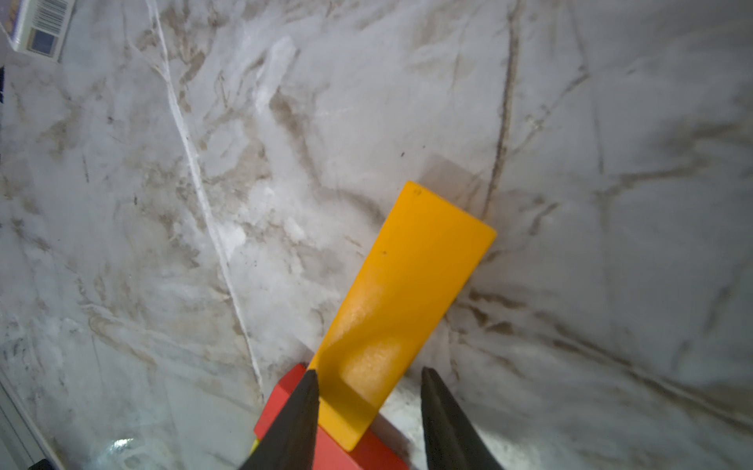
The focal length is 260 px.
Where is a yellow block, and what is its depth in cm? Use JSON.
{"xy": [432, 242], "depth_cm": 7.8}
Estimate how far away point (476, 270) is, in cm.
8.8
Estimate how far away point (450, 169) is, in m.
0.09
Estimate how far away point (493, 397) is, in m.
0.09
